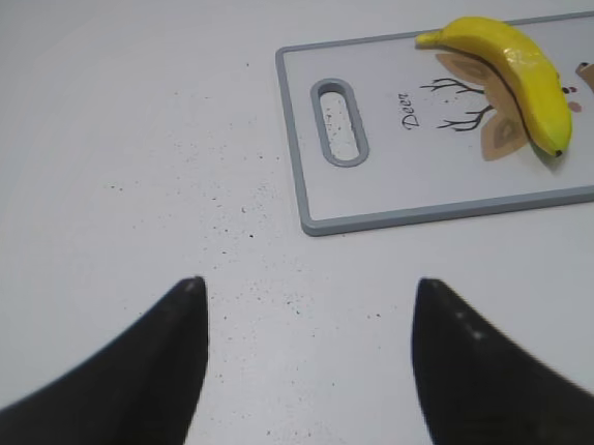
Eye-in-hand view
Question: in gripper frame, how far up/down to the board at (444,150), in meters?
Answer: It's 0.054 m down in the gripper's frame.

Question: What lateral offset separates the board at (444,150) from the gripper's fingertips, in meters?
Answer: From here, 0.117 m to the right.

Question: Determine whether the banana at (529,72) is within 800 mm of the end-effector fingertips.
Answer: yes

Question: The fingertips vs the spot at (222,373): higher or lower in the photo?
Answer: The fingertips are higher in the photo.

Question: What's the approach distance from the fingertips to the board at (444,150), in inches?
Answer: Roughly 12.4 in ahead of the tips.

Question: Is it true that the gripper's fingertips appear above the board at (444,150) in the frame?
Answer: No.

